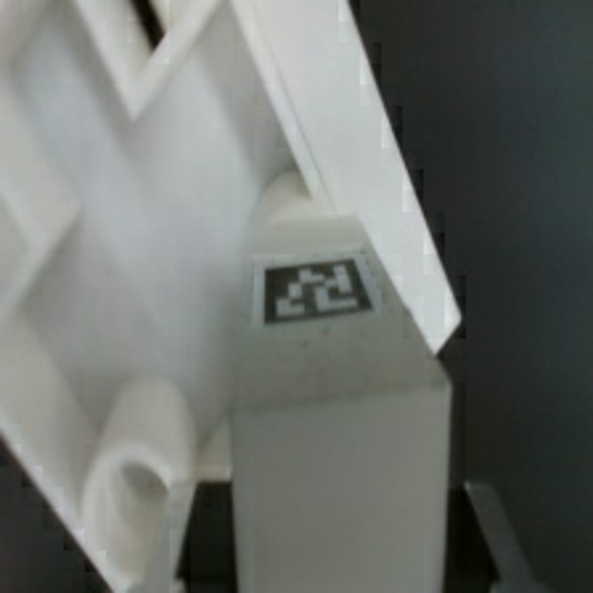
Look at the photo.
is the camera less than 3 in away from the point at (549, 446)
no

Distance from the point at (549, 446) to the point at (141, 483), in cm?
~17.1 cm

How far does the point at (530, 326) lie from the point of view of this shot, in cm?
~17.0 cm

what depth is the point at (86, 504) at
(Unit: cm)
~13.5 cm

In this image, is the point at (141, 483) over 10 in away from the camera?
no

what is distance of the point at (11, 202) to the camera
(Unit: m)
~0.115 m

